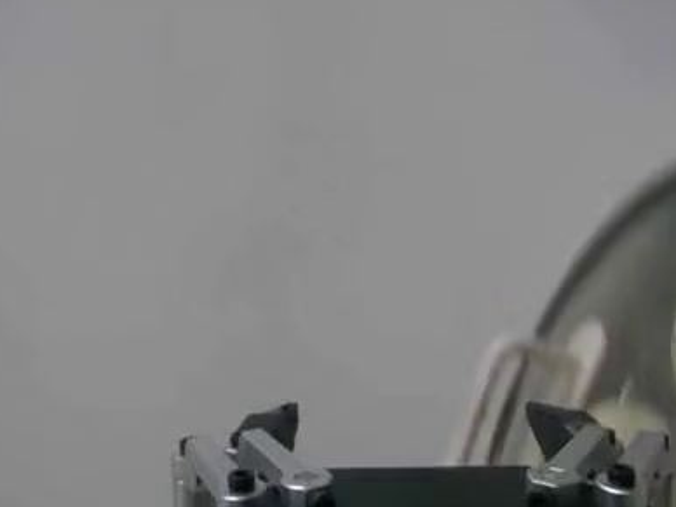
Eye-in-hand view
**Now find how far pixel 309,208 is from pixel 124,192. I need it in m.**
~0.18 m

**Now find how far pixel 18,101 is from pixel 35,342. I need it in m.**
~0.23 m

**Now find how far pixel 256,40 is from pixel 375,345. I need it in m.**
~0.32 m

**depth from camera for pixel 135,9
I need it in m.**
~0.58 m

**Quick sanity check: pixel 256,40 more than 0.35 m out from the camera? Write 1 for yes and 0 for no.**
1

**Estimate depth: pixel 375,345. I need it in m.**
~0.55 m

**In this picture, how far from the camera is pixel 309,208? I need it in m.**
~0.56 m

